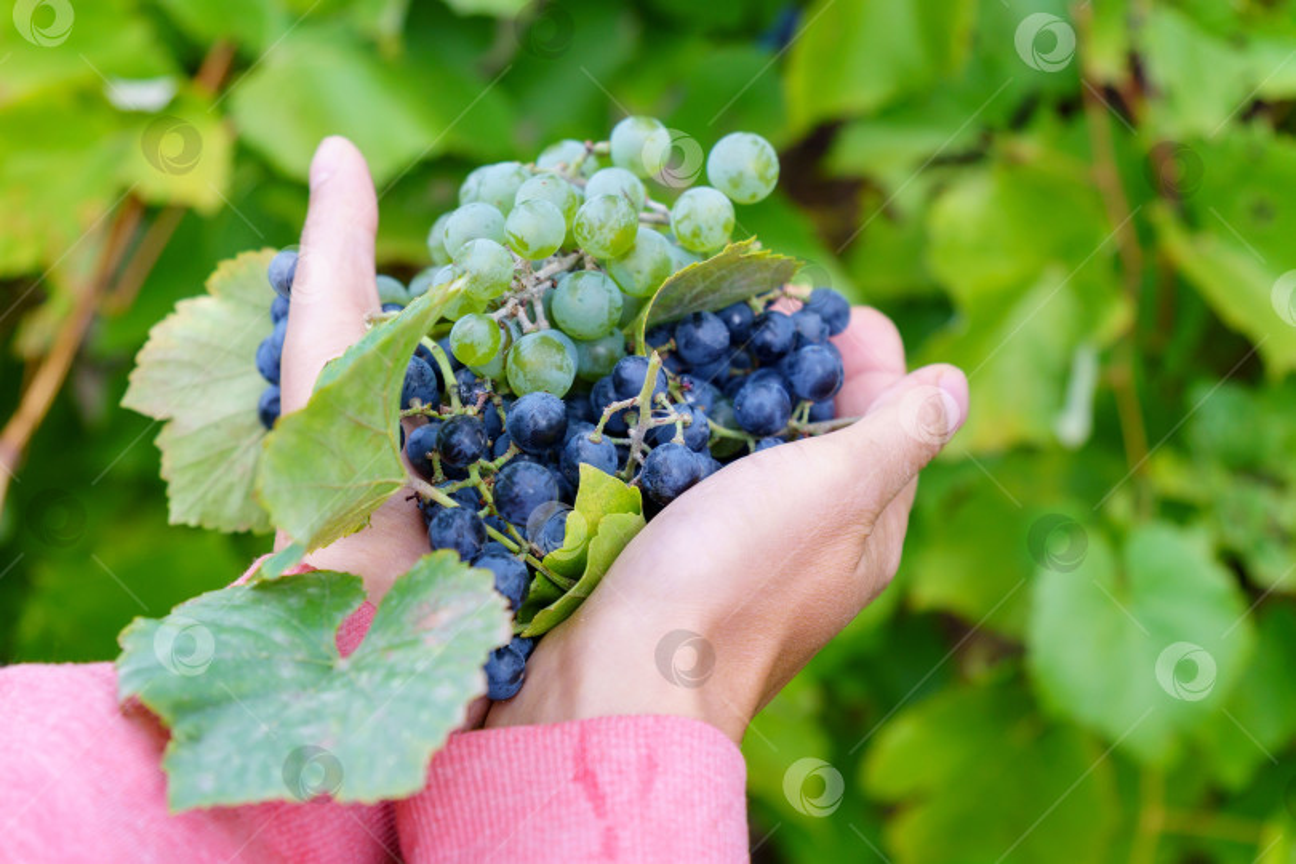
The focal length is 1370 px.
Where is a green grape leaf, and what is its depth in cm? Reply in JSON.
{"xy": [303, 687], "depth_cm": 31.6}
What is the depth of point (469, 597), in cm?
31.2
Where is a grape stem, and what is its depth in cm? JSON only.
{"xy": [642, 415], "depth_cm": 36.6}
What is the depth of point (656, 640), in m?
0.34
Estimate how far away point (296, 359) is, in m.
0.39
